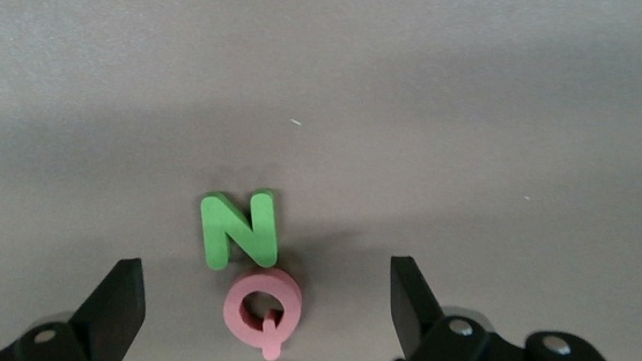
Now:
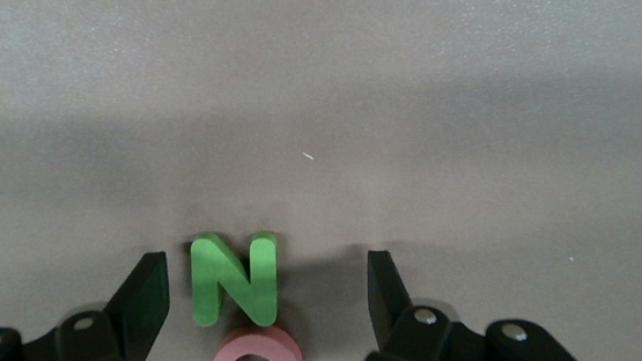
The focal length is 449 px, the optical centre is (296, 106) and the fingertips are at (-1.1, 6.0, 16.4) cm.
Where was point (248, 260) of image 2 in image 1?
[250, 213]
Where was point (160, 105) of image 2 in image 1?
[167, 86]
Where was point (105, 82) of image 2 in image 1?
[118, 69]
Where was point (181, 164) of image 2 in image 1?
[188, 136]
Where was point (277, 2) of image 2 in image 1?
out of view
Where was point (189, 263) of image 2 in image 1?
[200, 218]
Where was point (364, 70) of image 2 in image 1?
[341, 45]
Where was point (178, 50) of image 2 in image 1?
[179, 37]
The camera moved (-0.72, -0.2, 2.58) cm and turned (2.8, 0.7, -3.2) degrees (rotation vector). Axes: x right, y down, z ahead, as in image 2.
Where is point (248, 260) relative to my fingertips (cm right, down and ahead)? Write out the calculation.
In image 1: (250, 213)
Lens distortion: small
Corrected for the turn = (250, 213) rotated by (-2.8, -0.7, 3.2) degrees = (237, 234)
Shift in y = 234 - 260 = -26 px
Pixels from centre = 234 - 106 = 128 px
Depth = (focal length * move down - pixels from centre * move ahead) / shift = (449 * (-0.2) - 128 * 2.58) / (-26) = (-89.8 - 330.24) / (-26) = -420.04 / (-26) = 16.2 cm
Right of the camera = (x - centre x) * depth / focal length = (248 - 296) * 16.2 / 449 = -1.7 cm
Down from the camera = (y - centre y) * depth / focal length = (260 - 106) * 16.2 / 449 = 5.6 cm
From the fingertips = (right, down, depth) - fingertips = (-1.7, 5.6, 16.2) - (-1.1, 6.0, 16.4) = (-0.6, -0.4, -0.2) cm
Would the fingertips close on that exact spot? yes
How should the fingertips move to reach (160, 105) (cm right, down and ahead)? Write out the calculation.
In image 1: (167, 86)
Lens distortion: small
Corrected for the turn = (167, 86) rotated by (-2.8, -0.7, 3.2) degrees = (162, 101)
Shift in y = 101 - 105 = -4 px, too small to triangulate
Depth: about 16.0 cm
Right of the camera = (x - centre x) * depth / focal length = (160 - 296) * 16.0 / 449 = -4.8 cm
Down from the camera = (y - centre y) * depth / focal length = (105 - 106) * 16.0 / 449 = 0.0 cm
From the fingertips = (right, down, depth) - fingertips = (-4.8, 0.0, 16.0) - (-1.1, 6.0, 16.4) = (-3.7, -6.0, -0.4) cm
Would the fingertips close on that exact spot? no
